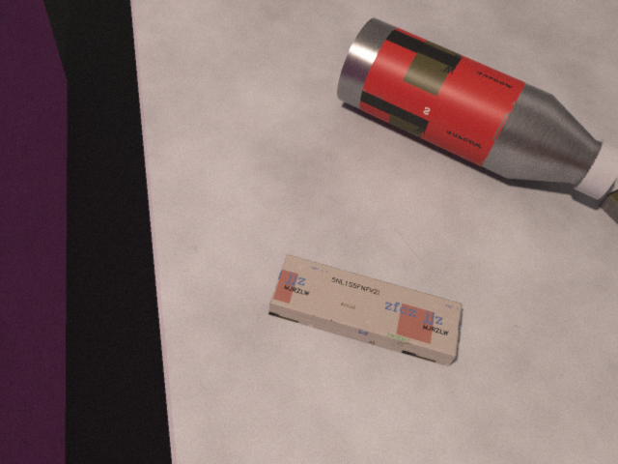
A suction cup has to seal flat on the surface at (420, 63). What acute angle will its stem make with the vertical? 23°
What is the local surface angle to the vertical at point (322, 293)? 90°
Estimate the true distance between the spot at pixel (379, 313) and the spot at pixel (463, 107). 12 centimetres
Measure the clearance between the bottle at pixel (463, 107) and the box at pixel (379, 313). 9 centimetres
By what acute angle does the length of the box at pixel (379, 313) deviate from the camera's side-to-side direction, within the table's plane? 15°
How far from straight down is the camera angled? 35°
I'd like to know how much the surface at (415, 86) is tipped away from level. 51°
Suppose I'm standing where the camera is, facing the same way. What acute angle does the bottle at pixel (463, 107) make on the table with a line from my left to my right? 29°
